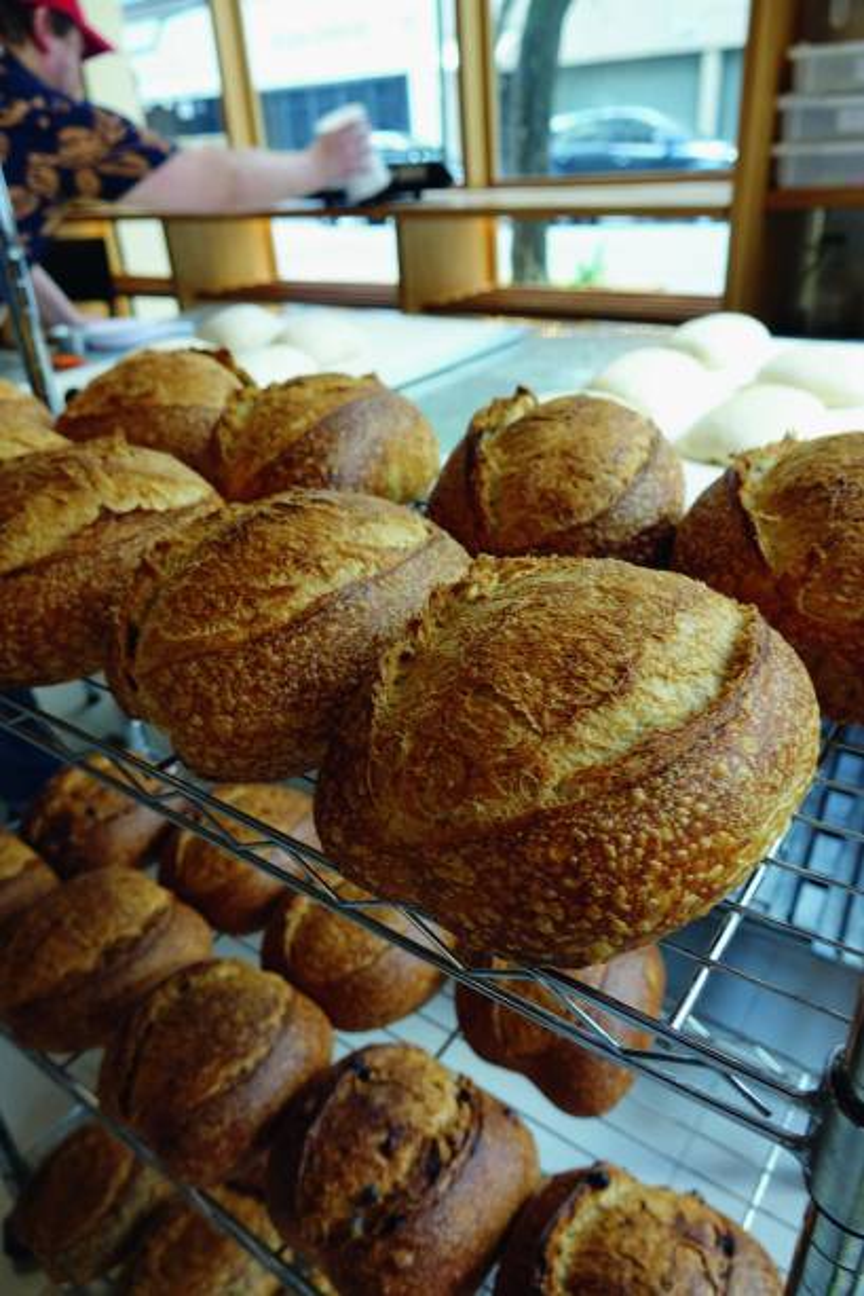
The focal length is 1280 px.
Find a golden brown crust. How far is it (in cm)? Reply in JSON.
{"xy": [569, 757], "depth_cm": 61.7}
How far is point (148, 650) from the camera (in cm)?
74.3
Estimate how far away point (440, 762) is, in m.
0.631
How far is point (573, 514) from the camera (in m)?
0.825
